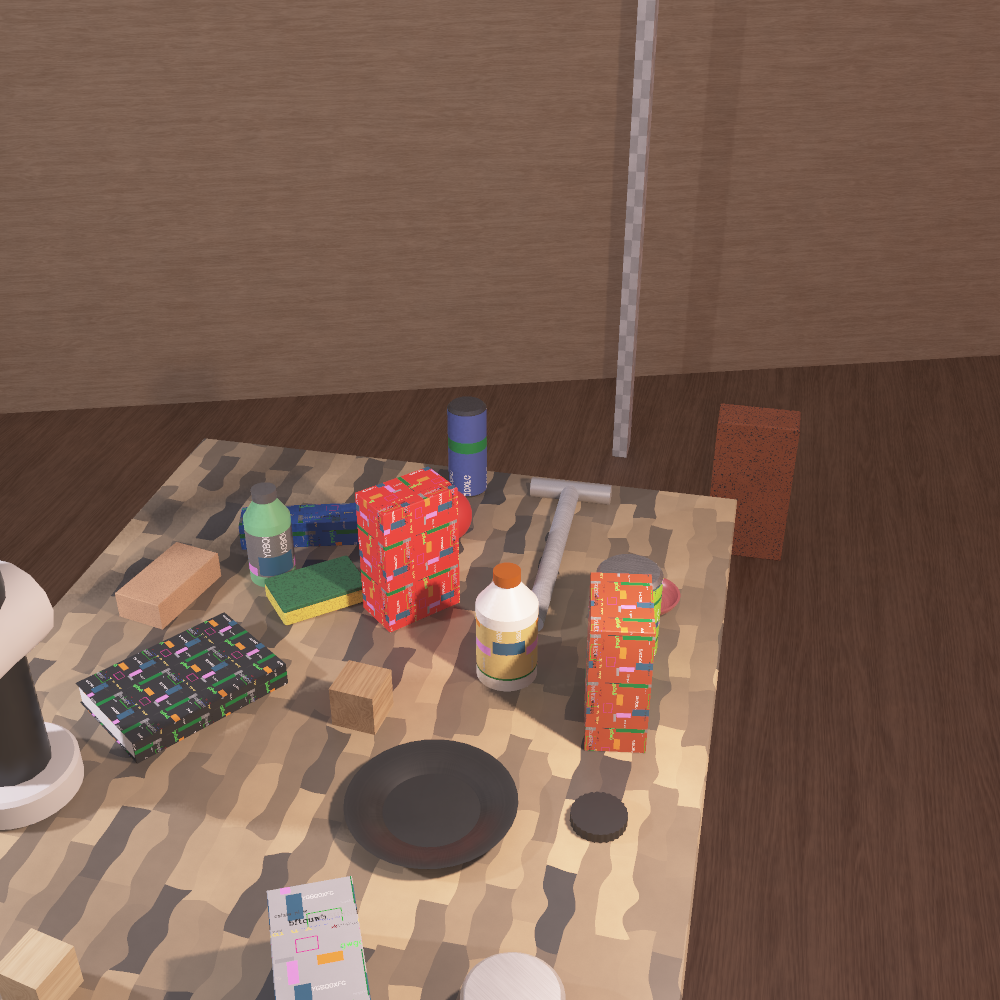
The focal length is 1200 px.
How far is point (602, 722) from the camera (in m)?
1.223
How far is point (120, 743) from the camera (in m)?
1.253
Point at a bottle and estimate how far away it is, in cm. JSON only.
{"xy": [506, 631], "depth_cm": 127.9}
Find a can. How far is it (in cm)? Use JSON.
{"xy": [467, 445], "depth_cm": 161.7}
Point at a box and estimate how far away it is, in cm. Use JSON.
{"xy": [168, 585], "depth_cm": 143.1}
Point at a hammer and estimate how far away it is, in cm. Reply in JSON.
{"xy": [560, 529], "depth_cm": 155.2}
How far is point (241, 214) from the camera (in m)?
3.566
